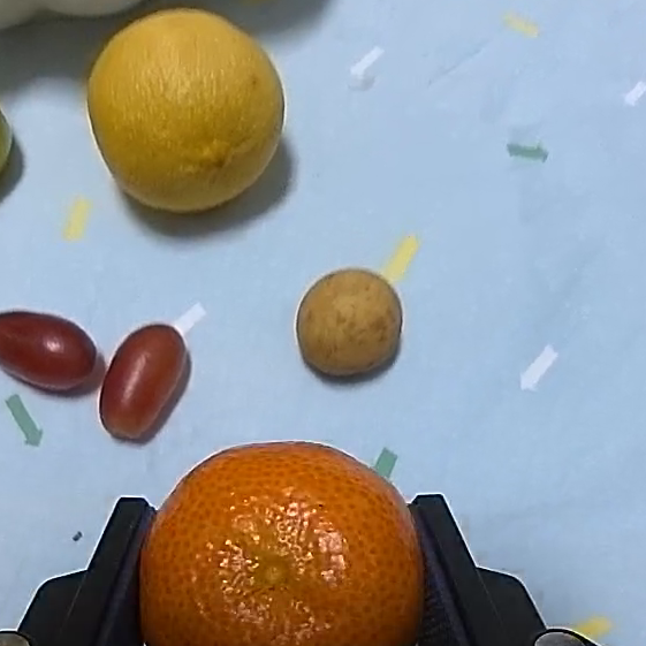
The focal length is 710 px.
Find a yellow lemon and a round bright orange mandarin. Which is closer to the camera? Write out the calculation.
Yellow lemon: pixel (182, 89), depth ≈ 16.8 cm
Round bright orange mandarin: pixel (278, 562), depth ≈ 9.2 cm
Depths: 9.2 < 16.8
Closer to the camera: round bright orange mandarin
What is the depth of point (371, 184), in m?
0.210
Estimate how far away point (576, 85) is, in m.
0.222
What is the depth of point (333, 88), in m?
0.227
